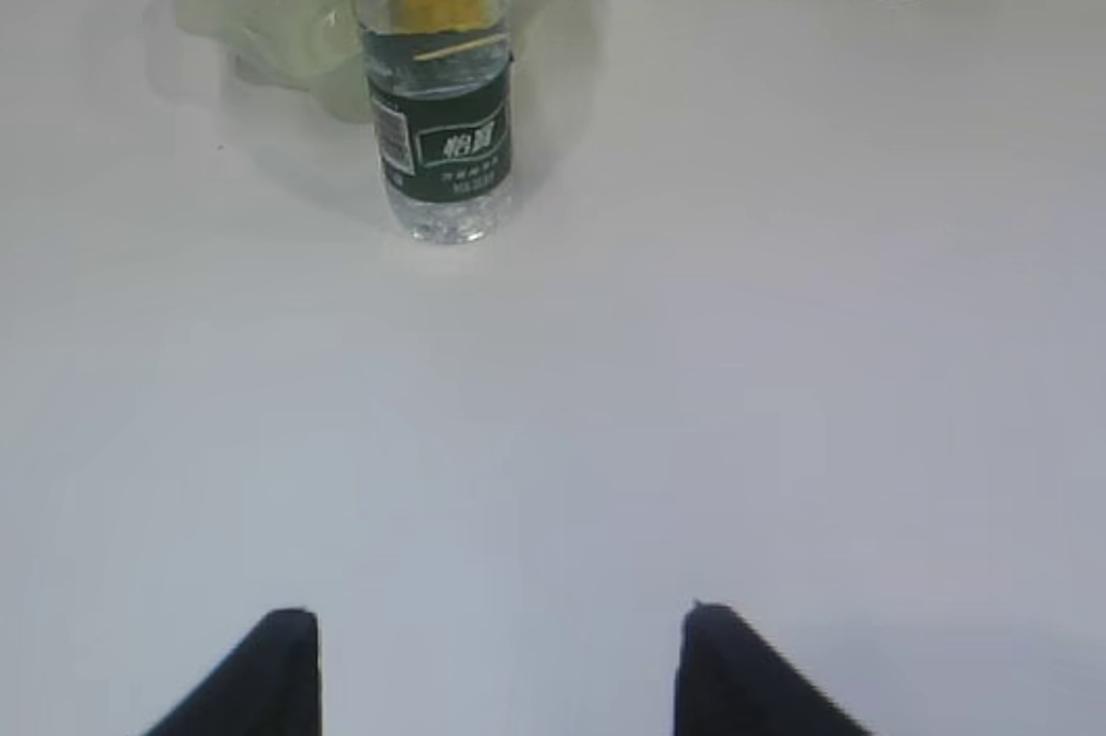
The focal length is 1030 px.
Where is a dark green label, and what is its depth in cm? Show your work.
Position in the image: (446, 151)
Opposite edges: (382, 147), (508, 131)
Apparent size = sqrt((508 - 382)^2 + (147 - 131)^2) = 127 px
True size: about 5.4 cm
Distance from the camera = focal length * true size / apparent size = 1030 * 5.4 / 127 = 43.8 cm
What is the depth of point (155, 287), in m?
0.465
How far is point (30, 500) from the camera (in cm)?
39.7
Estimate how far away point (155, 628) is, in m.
0.362
